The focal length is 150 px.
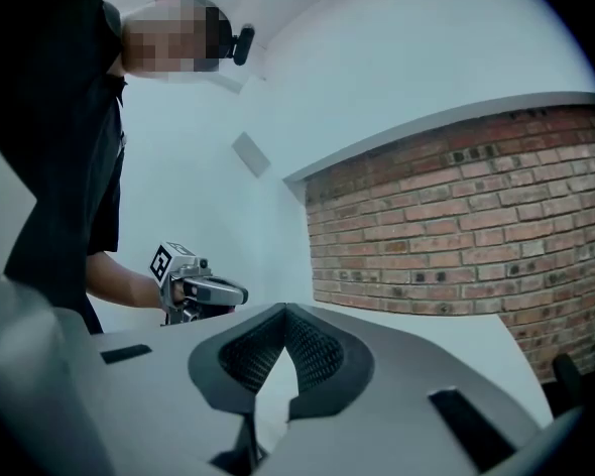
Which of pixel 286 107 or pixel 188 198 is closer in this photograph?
pixel 188 198

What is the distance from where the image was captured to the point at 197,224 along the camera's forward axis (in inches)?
22.97

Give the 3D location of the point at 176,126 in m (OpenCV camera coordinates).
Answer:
(-0.587, -0.545, 0.508)

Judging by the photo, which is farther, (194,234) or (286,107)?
(286,107)

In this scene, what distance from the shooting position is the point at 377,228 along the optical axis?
595mm

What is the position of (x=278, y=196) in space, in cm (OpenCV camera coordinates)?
(-9.3, -21.0, 74.0)

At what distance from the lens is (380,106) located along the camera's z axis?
40.5cm

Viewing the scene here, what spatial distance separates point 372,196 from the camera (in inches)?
23.78

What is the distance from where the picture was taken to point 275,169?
740 mm

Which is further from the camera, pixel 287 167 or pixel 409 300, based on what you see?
pixel 287 167

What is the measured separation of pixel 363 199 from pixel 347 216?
10.7 cm

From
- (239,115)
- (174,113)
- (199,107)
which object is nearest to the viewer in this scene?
(174,113)

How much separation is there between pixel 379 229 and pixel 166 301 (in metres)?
0.694

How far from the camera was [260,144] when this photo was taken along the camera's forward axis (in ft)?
2.242

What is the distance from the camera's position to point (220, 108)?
674mm

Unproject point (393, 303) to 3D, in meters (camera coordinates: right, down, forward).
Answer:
(0.393, 0.267, 0.544)

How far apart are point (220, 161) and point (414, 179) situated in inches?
34.99

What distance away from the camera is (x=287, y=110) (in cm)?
71.3

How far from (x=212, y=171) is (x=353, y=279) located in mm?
850

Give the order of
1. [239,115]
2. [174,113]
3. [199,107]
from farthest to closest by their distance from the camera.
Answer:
1. [239,115]
2. [199,107]
3. [174,113]

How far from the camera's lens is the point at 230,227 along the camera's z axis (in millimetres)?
690

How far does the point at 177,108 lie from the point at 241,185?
0.562 m

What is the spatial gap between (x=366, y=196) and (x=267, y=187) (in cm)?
48.6
